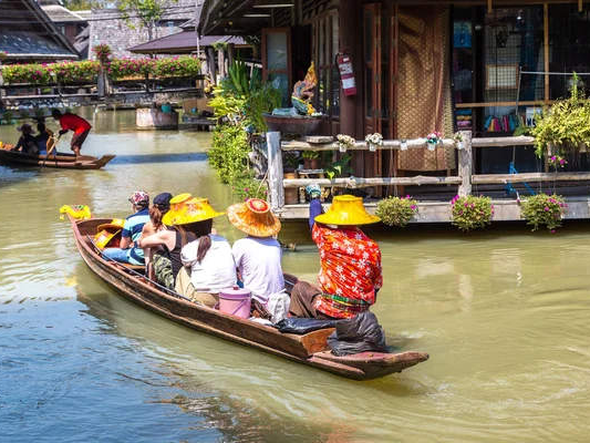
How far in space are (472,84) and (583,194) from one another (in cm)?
221

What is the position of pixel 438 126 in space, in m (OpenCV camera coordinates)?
(1.99, -1.31, 12.42)

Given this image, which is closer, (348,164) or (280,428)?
(280,428)

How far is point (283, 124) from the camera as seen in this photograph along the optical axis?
12624 mm

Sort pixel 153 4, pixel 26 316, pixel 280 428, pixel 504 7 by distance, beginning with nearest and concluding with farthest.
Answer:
pixel 280 428, pixel 26 316, pixel 504 7, pixel 153 4

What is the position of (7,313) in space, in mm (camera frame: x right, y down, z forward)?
(-3163, 1016, 9780)

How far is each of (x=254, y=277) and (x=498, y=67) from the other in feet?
20.3

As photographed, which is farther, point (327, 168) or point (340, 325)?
point (327, 168)

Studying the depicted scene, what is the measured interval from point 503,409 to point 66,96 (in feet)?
65.5

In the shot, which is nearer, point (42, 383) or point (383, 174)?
point (42, 383)

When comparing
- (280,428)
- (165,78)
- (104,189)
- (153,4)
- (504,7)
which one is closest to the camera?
(280,428)

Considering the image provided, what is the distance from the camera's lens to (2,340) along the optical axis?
885 centimetres

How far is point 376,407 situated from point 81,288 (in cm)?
518

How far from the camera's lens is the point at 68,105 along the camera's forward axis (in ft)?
81.2

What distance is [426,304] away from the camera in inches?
375

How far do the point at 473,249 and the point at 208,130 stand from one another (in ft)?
77.3

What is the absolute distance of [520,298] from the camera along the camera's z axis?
959 centimetres

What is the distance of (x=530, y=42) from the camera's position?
502 inches

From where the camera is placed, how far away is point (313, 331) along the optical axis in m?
7.37

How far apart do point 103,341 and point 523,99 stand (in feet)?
23.7

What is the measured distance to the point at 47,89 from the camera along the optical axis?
27167 mm

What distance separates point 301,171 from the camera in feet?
41.6

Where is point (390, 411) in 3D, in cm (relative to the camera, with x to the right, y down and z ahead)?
(72, 144, 677)
